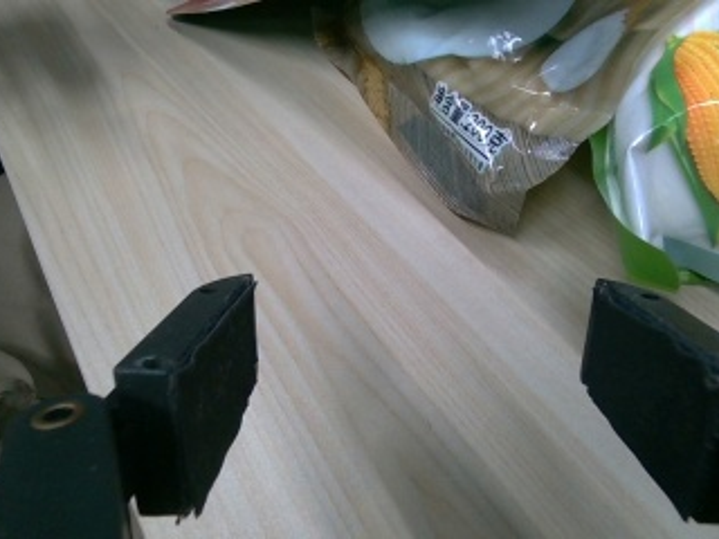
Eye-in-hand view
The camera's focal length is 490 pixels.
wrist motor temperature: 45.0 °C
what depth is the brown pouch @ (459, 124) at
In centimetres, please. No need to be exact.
15 centimeters

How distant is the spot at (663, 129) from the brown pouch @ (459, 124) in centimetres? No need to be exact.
6 centimeters

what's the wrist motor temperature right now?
the wrist motor is at 45.0 °c.

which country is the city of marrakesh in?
marrakesh is in morocco.

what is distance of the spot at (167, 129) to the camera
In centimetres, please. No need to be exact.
22 centimeters

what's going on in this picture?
a gripper is held open over a light wood-grain surface with some plastic packages near the top edge.

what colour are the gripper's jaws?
black

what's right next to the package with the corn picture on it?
a brownish see-through plastic bag with white printed text is next to it.

